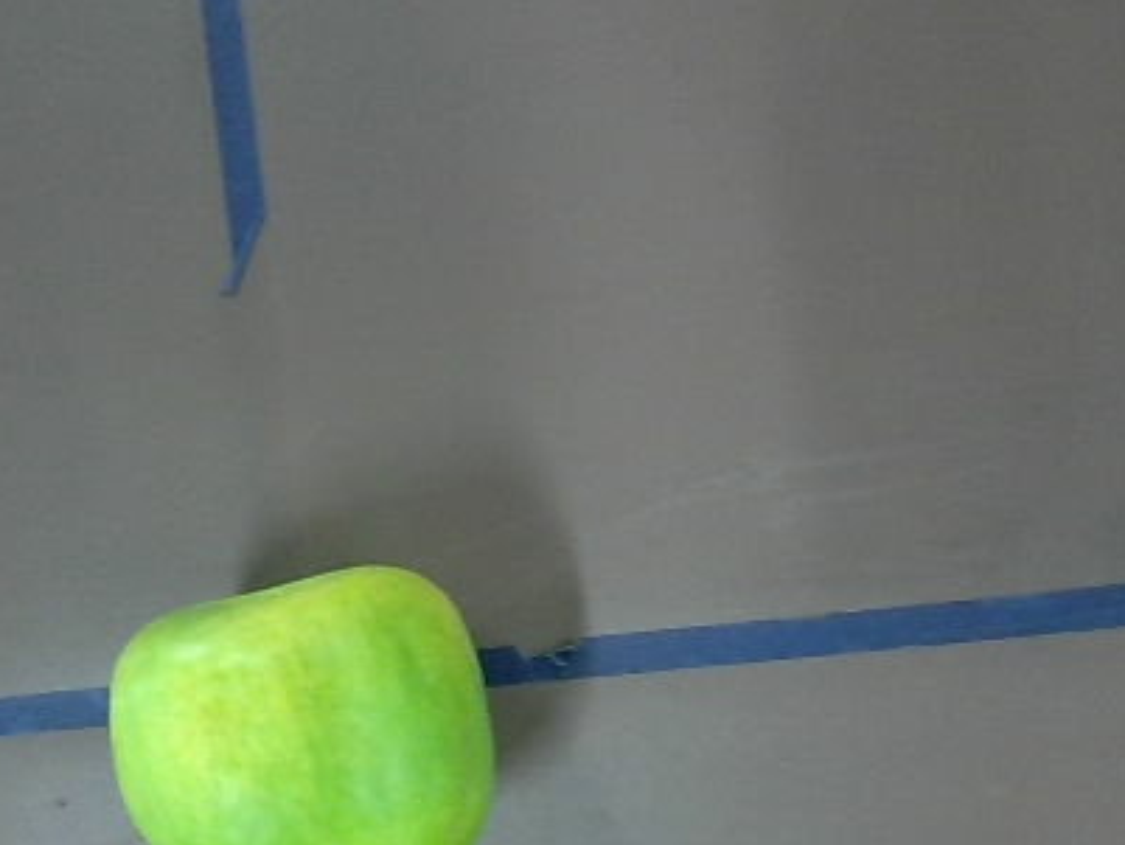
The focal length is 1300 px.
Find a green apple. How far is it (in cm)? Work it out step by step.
Location: (301, 731)
Edges: (125, 796), (487, 707)
Apparent span = sqrt((487 - 125)^2 + (796 - 707)^2) = 373 px
Actual span ≈ 7.7 cm
Depth = focal length * actual span / apparent span = 1300 * 7.7 / 373 = 26.8 cm
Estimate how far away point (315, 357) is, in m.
0.32
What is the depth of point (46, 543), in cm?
33.6
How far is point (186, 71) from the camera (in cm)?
32.2
